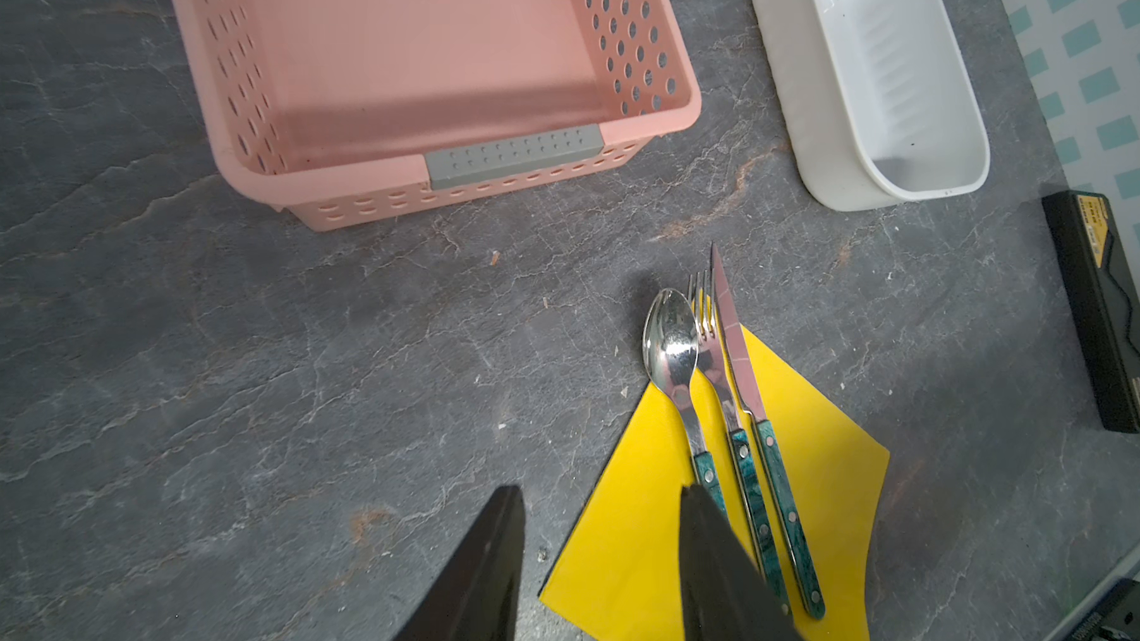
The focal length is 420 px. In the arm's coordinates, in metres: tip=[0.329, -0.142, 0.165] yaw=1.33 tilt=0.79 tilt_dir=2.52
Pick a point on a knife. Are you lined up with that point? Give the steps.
Knife: pixel (728, 317)
Where the gripper would land if lowered vertically: (496, 438)
Gap right in the picture ~ 0.158 m
Gap up in the picture ~ 0.070 m
Picture right, in the arm's axes = (cos(yaw), sin(yaw)) = (cos(1.33), sin(1.33)) = (0.238, 0.971)
Picture up, in the arm's axes = (-sin(yaw), cos(yaw)) = (-0.971, 0.238)
Move = gap right * picture right + gap up * picture up = 0.158 * (0.238, 0.971) + 0.070 * (-0.971, 0.238) = (-0.030, 0.170) m
Target = tip + move = (0.329, -0.142) + (-0.030, 0.170) = (0.299, 0.028) m
Distance to move = sqrt((-0.030)**2 + 0.170**2) = 0.173 m
Lined up (within 0.02 m)? 0.173 >= 0.02, so no
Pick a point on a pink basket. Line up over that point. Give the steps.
Pink basket: pixel (429, 56)
Where the gripper would land if lowered vertically: (496, 438)
Gap right in the picture ~ -0.053 m
Gap up in the picture ~ 0.211 m
Picture right, in the arm's axes = (cos(yaw), sin(yaw)) = (cos(1.33), sin(1.33)) = (0.238, 0.971)
Picture up, in the arm's axes = (-sin(yaw), cos(yaw)) = (-0.971, 0.238)
Move = gap right * picture right + gap up * picture up = -0.053 * (0.238, 0.971) + 0.211 * (-0.971, 0.238) = (-0.217, -0.001) m
Target = tip + move = (0.329, -0.142) + (-0.217, -0.001) = (0.112, -0.143) m
Distance to move = sqrt((-0.217)**2 + (-0.001)**2) = 0.217 m
Lined up before moving (within 0.02 m)? 0.217 >= 0.02, so no
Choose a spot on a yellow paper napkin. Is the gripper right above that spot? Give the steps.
Yellow paper napkin: pixel (614, 580)
Where the gripper would land if lowered vertically: (496, 438)
Gap right in the picture ~ 0.070 m
Gap up in the picture ~ -0.075 m
Picture right, in the arm's axes = (cos(yaw), sin(yaw)) = (cos(1.33), sin(1.33)) = (0.238, 0.971)
Picture up, in the arm's axes = (-sin(yaw), cos(yaw)) = (-0.971, 0.238)
Move = gap right * picture right + gap up * picture up = 0.070 * (0.238, 0.971) + (-0.075) * (-0.971, 0.238) = (0.089, 0.050) m
Target = tip + move = (0.329, -0.142) + (0.089, 0.050) = (0.418, -0.092) m
Distance to move = sqrt(0.089**2 + 0.050**2) = 0.102 m
Lined up (within 0.02 m)? 0.102 >= 0.02, so no
